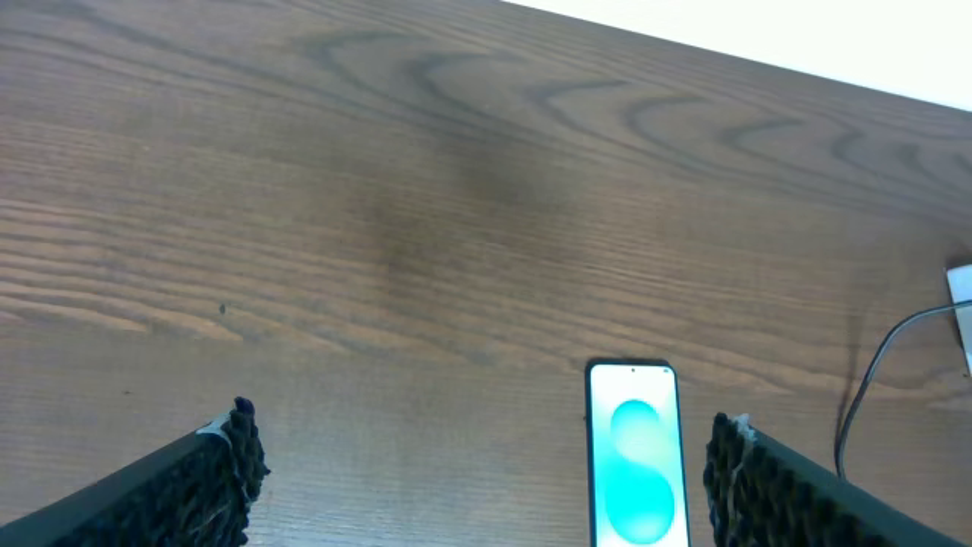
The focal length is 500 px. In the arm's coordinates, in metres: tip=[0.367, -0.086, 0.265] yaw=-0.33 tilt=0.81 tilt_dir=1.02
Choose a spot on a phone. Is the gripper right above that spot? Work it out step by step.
Phone: pixel (635, 465)
Where the gripper would land: (400, 441)
Gap right in the picture: about 0.175 m
Gap up in the picture: about -0.016 m
Picture right, in the arm's axes = (cos(yaw), sin(yaw)) = (cos(-0.33), sin(-0.33)) = (0.946, -0.324)
Picture up, in the arm's axes = (-sin(yaw), cos(yaw)) = (0.324, 0.946)
Move = gap right * picture right + gap up * picture up = 0.175 * (0.946, -0.324) + (-0.016) * (0.324, 0.946) = (0.160, -0.072) m
Goal = tip + move = (0.367, -0.086) + (0.160, -0.072) = (0.527, -0.158) m
Distance to move = sqrt(0.160^2 + (-0.072)^2) = 0.175 m
Lined up (within 0.02 m)? 0.175 >= 0.02, so no
